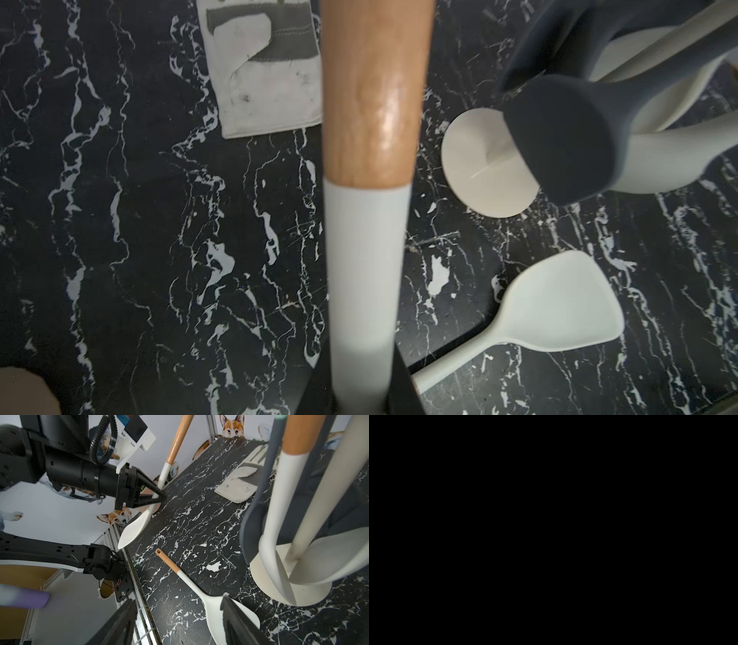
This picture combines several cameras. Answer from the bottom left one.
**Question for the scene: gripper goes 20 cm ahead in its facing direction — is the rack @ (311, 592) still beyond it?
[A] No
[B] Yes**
A

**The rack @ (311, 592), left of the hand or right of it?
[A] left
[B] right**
B

